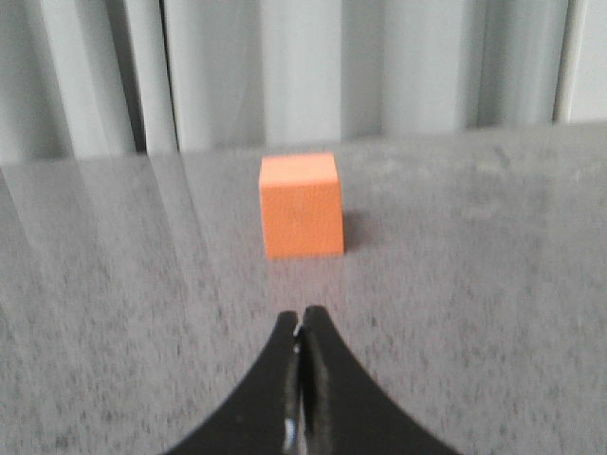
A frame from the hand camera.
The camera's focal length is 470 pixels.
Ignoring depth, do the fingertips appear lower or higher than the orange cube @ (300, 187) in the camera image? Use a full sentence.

The fingertips are lower in the camera image.

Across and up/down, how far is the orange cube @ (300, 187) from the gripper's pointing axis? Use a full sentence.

Aligning the claw with the orange cube @ (300, 187) in the gripper's frame takes 0.5cm left and 2.7cm down.

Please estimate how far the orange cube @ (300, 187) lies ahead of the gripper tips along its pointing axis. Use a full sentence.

The axial distance from the jaws to the orange cube @ (300, 187) is 22.2cm.

